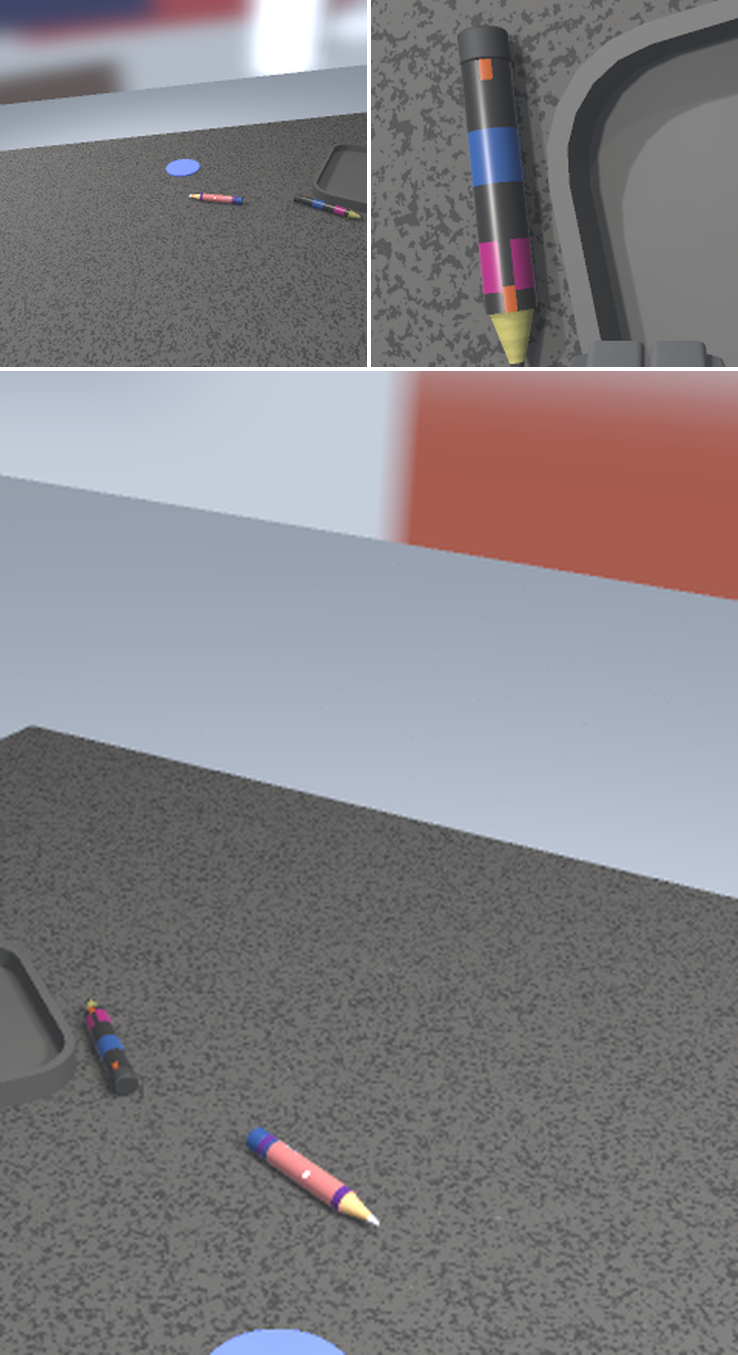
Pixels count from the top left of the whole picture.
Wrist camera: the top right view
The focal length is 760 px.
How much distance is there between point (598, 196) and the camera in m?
0.263

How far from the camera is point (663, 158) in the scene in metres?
0.254

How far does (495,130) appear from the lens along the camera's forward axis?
265 millimetres

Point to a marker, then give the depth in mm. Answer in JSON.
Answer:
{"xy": [497, 187], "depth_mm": 263}

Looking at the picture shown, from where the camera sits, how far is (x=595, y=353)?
8.7 cm

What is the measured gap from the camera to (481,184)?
0.265 m
